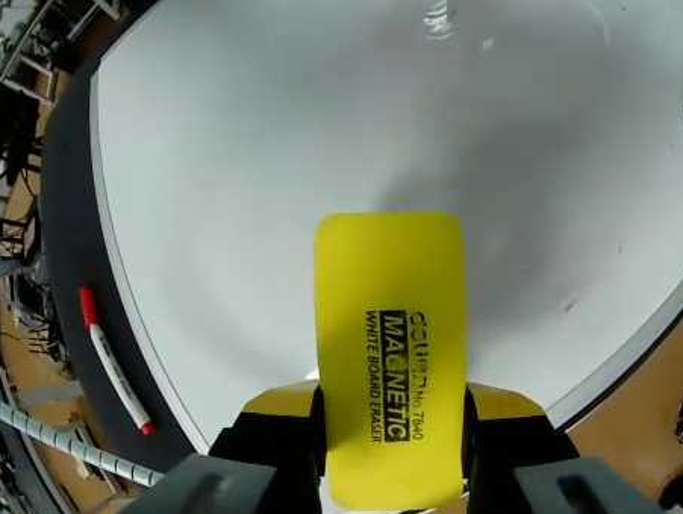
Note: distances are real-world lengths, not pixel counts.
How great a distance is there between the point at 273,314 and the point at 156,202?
0.137 meters

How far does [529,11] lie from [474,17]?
5.0 cm

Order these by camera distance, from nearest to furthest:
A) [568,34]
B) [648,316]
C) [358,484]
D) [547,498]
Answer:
[547,498]
[358,484]
[648,316]
[568,34]

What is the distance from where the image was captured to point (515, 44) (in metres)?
0.163

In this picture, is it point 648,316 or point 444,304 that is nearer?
point 444,304

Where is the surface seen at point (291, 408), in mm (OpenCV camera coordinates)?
(-16, 43, 84)

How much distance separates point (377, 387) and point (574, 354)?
0.139m

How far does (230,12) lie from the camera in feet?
0.750

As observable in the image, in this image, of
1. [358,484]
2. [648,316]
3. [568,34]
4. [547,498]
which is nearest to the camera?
[547,498]

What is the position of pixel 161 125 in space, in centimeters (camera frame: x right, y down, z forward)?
(-16.4, -11.2, 23.2)

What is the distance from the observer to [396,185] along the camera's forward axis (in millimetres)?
178

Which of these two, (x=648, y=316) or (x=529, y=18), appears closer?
(x=648, y=316)

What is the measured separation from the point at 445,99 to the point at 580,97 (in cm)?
9.8

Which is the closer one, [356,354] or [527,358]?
[356,354]

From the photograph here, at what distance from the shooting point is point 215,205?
20.8cm

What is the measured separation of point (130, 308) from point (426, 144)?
0.259m

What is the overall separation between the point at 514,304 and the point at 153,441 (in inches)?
12.63

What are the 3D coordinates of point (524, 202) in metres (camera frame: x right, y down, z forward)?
(0.104, -0.031, 0.159)

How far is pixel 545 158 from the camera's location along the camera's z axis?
0.512ft

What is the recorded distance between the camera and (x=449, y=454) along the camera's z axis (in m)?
0.083

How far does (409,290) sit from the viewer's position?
92mm

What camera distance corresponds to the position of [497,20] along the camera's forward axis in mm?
167

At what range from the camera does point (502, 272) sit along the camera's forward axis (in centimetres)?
16.0
